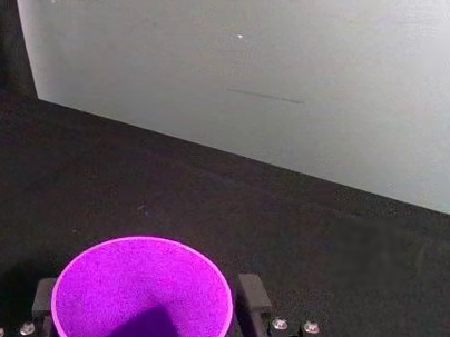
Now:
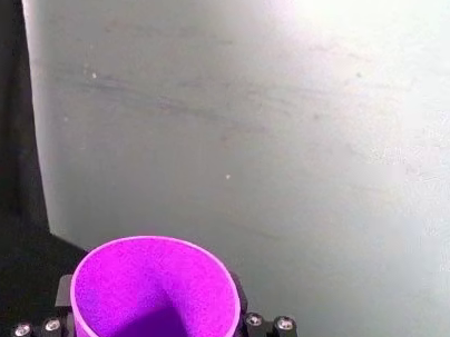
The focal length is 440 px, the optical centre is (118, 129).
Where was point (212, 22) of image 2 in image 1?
out of view
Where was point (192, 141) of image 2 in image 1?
[196, 1]
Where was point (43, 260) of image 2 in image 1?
[30, 120]
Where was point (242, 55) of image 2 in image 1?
out of view
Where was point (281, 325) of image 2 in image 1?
on the gripper
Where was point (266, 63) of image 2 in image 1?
out of view
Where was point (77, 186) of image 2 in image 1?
[71, 77]
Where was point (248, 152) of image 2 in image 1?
[263, 3]
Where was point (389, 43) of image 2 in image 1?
out of view
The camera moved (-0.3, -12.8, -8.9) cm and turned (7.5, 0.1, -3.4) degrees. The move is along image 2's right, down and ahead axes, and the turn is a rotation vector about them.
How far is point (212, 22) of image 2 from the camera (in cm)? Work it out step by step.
Match in image 1: out of view, so can't triangulate
Estimated depth ≈ 74.1 cm
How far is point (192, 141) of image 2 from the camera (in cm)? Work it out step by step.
Match in image 1: (196, 1)
Lens distortion: small
Corrected for the turn = (196, 1) rotated by (-7.5, -0.1, 3.4) degrees = (199, 66)
Parallax in y = 66 - 141 = -75 px
Pixels from centre = 66 - 129 = -63 px
Depth = (focal length × move down - pixels from centre × move ahead) / parallax = (440 × (-12.8) - (-63) × (-8.9)) / (-75) = (-5632 - 560.7) / (-75) = -6192.7 / (-75) = 82.6 cm
